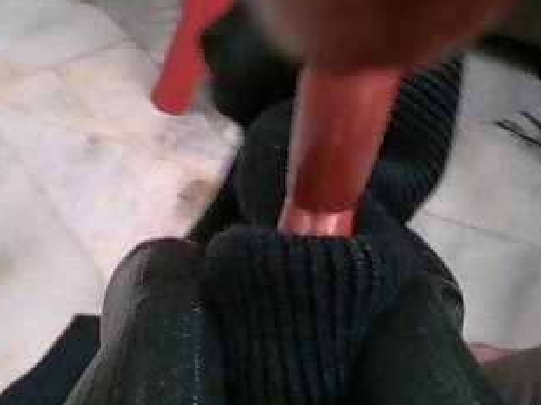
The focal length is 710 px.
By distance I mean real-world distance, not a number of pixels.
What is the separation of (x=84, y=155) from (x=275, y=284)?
40.40 inches

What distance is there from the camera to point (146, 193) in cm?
104.1

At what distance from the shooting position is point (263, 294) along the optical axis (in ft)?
0.227

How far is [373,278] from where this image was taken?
2.78 inches

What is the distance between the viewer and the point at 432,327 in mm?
70

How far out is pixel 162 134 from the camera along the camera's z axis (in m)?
1.125

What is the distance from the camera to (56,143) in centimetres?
105.2

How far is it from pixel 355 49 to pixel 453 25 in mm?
11

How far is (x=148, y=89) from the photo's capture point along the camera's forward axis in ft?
3.908

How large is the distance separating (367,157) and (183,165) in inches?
41.36

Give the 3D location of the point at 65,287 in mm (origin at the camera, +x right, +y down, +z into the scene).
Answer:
(-271, 113, 906)

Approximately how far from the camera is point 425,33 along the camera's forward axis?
0.242 ft

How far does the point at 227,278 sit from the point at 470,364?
25 millimetres

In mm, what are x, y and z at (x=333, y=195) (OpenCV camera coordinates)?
(7, -1, 79)

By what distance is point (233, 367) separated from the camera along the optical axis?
6.8 centimetres

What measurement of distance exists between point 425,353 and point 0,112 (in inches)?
43.04

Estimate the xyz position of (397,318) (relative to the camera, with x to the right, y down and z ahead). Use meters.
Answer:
(0.013, 0.012, 0.072)
